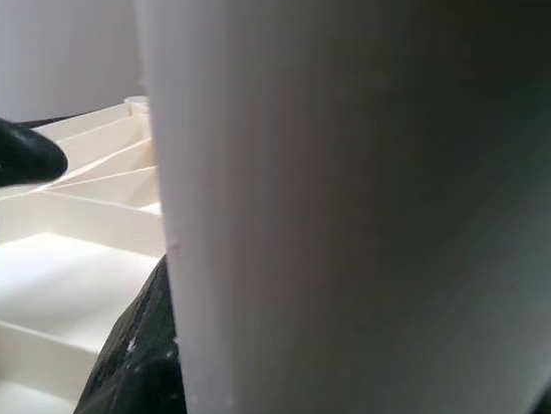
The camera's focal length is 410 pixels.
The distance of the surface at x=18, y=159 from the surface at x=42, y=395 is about 9 cm.
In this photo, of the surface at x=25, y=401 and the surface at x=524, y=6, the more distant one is the surface at x=25, y=401.
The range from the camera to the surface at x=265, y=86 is 5 cm.
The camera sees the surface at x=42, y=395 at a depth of 14 cm.
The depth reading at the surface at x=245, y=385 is 6 cm.
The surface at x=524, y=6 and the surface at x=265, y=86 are 3 cm apart.
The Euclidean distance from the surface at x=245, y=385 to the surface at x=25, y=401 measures 12 cm.
